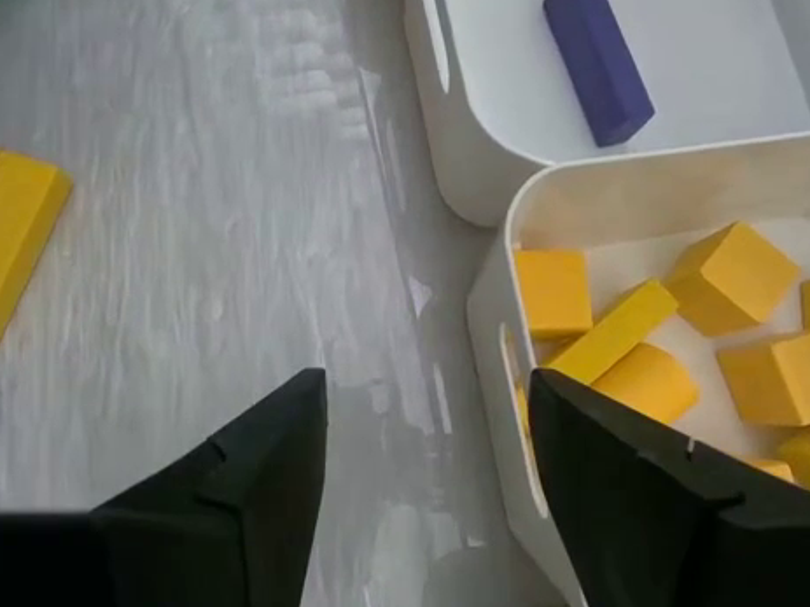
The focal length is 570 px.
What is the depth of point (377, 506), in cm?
21.6
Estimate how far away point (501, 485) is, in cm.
22.0
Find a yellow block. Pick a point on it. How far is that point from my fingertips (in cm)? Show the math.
Where the fingertips would meet: pixel (417, 398), depth: about 10.9 cm
Yellow block: pixel (793, 378), depth: about 20.2 cm
Forward = object depth - fingertip depth = 20.2 - 10.9 = 9.3 cm
Right of the fingertips: about 14.5 cm
Down from the fingertips: about 0.9 cm
Distance = sqrt(forward^2 + right^2 + down^2) = sqrt(9.3^2 + 14.5^2 + 0.9^2) = 17.2 cm
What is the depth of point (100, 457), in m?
0.214
